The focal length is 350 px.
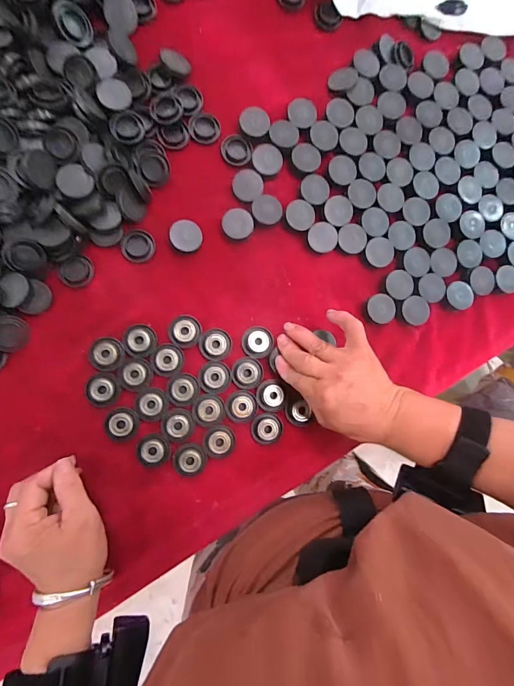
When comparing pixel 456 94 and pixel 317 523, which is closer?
pixel 317 523

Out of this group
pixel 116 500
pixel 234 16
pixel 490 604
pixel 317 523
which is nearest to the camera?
pixel 490 604

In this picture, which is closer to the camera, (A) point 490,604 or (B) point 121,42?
(A) point 490,604

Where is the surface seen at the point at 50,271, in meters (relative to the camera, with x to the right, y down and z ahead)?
(-0.200, -0.069, 0.336)

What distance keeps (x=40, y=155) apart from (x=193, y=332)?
20.8 centimetres

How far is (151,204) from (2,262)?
14.8cm

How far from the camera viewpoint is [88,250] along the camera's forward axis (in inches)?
13.67

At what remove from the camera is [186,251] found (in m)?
0.356

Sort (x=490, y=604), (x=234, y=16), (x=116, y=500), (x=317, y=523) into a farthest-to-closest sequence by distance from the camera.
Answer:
(x=234, y=16), (x=116, y=500), (x=317, y=523), (x=490, y=604)

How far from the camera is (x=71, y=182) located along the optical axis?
327 mm

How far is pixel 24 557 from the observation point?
0.870 feet

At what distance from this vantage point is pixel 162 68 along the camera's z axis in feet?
1.189

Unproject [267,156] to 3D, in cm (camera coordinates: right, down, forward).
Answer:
(1.1, -19.8, 36.9)

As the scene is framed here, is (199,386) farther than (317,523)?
Yes

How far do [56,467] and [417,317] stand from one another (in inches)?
15.24

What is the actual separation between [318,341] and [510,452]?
6.71 inches

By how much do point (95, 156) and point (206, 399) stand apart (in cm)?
25.7

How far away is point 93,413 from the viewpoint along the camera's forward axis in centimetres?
33.7

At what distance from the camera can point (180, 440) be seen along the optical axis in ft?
1.157

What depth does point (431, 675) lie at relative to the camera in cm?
14.9

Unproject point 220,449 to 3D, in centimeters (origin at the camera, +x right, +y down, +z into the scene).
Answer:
(-3.6, 10.8, 34.9)

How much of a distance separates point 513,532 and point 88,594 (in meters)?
0.316

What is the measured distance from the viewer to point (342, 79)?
1.277 feet
